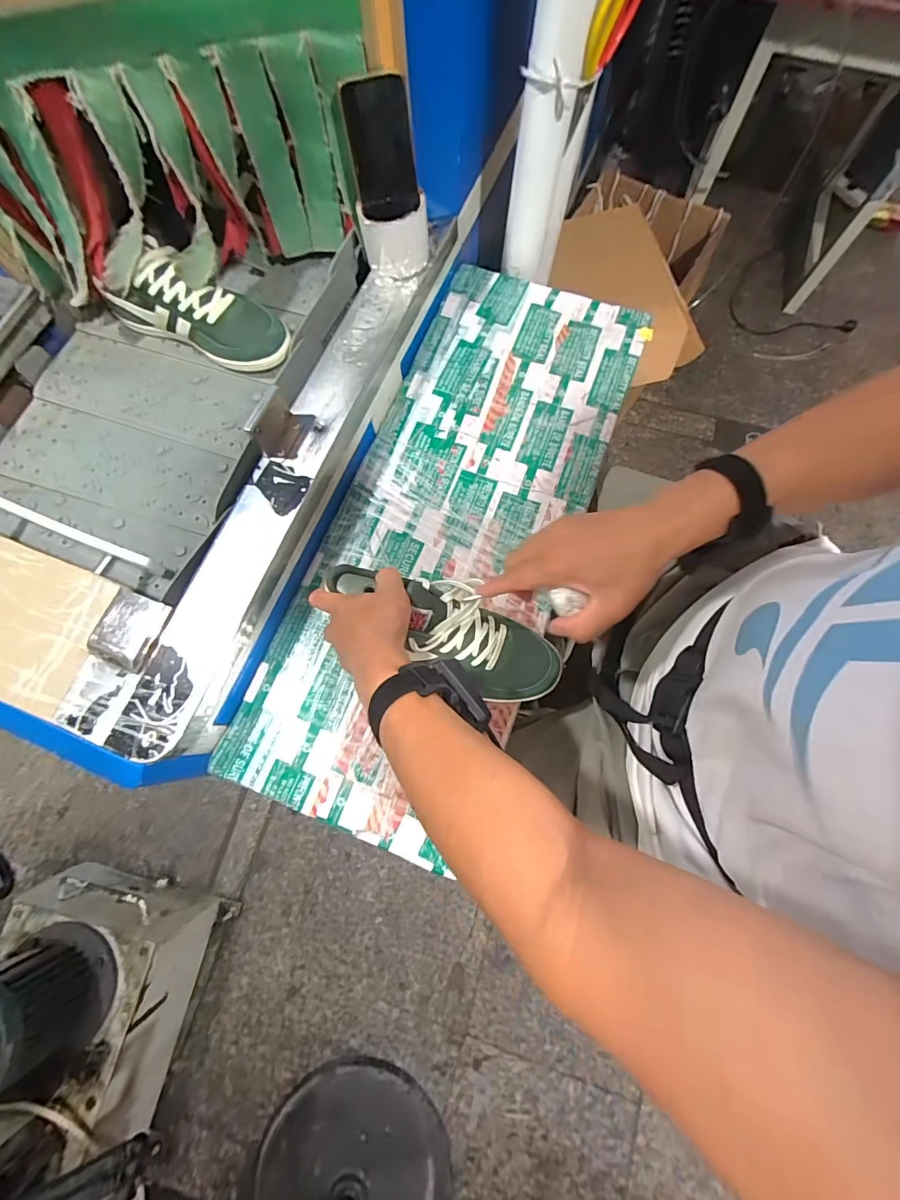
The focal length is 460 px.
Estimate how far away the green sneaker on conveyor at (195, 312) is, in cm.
62.8
